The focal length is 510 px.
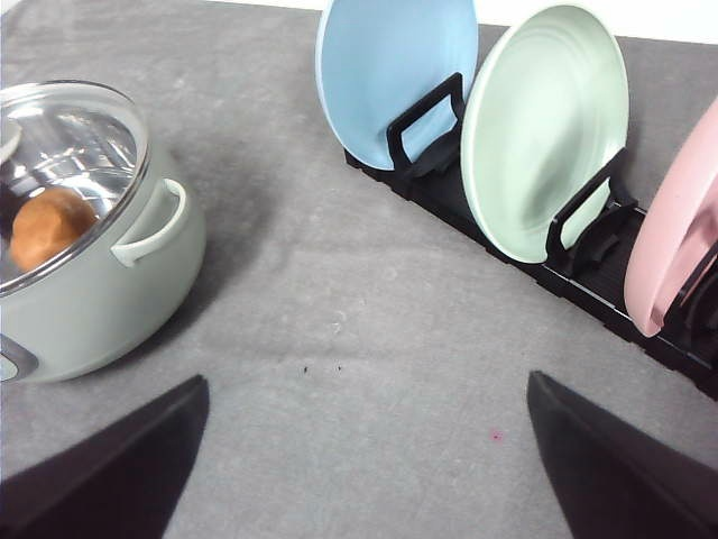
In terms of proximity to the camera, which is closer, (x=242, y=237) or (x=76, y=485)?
(x=76, y=485)

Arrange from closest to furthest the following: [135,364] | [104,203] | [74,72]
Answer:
[135,364], [104,203], [74,72]

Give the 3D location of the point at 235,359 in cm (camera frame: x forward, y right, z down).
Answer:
(43.7, -11.5, 7.9)

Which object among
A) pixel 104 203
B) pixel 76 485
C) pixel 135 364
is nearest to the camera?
pixel 76 485

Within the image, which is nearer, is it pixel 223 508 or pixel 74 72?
pixel 223 508

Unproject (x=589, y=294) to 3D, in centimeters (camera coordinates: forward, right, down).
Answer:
(41.8, 18.1, 2.2)

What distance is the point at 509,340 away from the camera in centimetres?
42.2

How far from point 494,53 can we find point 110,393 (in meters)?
0.405

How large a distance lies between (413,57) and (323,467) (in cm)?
38.9

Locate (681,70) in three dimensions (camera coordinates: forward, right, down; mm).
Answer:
(592, 364, -230)

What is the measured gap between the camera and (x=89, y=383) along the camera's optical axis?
1.446 feet

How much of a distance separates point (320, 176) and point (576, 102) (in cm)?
26.4

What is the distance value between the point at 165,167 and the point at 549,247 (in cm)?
31.9

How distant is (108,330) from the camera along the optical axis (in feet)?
1.305

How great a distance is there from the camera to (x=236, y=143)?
23.91 inches

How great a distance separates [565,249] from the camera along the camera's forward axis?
1.417 ft

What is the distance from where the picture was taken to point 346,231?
0.509 meters

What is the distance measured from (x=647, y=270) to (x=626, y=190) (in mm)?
185

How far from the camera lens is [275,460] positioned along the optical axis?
1.253ft

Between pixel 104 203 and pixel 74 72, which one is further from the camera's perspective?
pixel 74 72

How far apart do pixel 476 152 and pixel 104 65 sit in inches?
24.62

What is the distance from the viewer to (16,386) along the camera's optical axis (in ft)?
1.465

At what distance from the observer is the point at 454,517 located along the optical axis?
350mm
